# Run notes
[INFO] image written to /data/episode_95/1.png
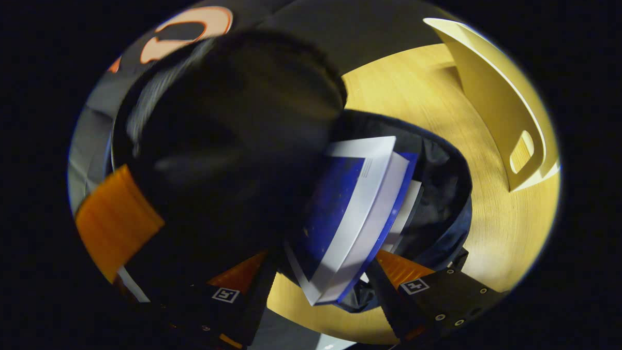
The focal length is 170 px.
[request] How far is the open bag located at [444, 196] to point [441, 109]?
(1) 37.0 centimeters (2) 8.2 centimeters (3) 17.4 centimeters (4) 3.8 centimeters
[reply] 3
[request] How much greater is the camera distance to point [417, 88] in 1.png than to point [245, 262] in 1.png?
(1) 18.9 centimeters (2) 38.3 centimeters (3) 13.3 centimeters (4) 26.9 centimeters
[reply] 3
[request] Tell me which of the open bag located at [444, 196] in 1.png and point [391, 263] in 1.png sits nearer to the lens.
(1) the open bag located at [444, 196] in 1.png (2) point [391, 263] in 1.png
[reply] 2
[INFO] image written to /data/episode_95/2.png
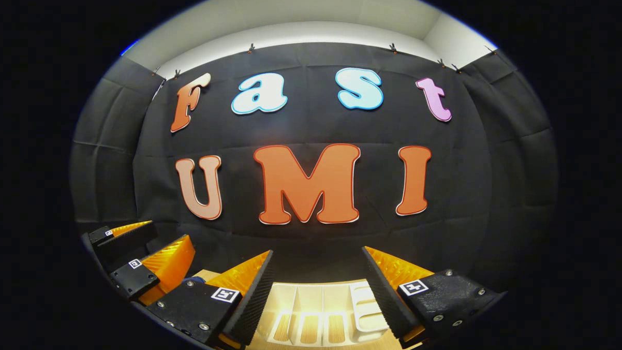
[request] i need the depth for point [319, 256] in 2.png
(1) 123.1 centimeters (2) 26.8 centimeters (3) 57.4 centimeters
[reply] 3
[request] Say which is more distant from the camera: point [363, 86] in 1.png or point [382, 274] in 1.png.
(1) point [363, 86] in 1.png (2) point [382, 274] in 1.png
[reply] 1
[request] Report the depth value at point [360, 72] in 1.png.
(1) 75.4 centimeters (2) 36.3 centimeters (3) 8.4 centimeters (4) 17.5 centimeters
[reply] 2
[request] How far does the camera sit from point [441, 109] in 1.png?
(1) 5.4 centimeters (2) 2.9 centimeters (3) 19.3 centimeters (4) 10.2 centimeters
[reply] 3
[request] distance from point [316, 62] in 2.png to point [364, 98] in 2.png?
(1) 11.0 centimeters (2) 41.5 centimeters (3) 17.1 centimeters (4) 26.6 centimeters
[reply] 4
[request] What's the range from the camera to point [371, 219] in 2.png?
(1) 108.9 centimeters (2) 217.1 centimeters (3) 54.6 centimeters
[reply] 3
